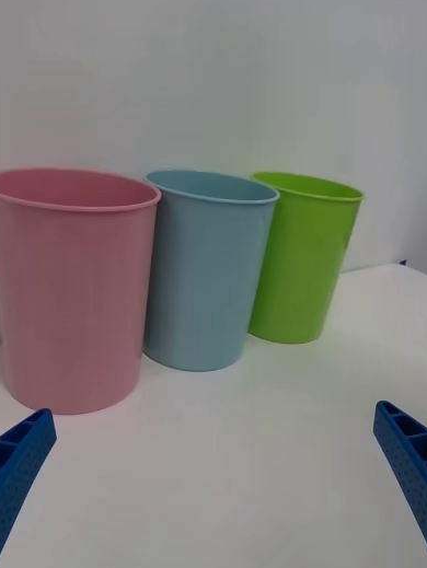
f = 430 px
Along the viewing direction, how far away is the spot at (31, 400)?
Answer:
44.4 centimetres.
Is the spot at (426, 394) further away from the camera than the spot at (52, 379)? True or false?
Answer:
true
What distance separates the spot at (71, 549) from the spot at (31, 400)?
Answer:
Looks like 17.0 centimetres.
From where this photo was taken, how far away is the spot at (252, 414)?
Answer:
49.0 centimetres, roughly.
